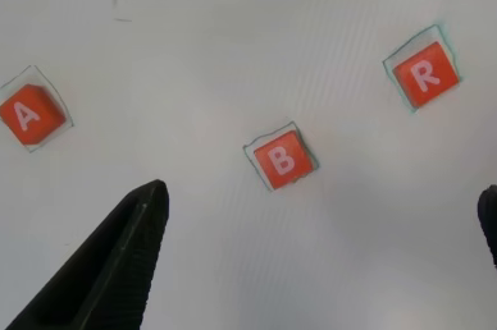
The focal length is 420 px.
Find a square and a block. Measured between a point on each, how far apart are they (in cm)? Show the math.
Square: at (277, 151), depth ~ 27.1 cm
Block: at (30, 111), depth ~ 27.6 cm
Offset across the image ~ 16.9 cm
Depth offset = 27.6 - 27.1 = 0.5 cm
Distance = sqrt(offset across the image**2 + depth offset**2) = sqrt(16.9**2 + 0.5**2) = 16.9 cm
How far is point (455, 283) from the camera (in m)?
0.294
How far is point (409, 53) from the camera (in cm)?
26.9
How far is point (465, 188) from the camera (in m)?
0.283
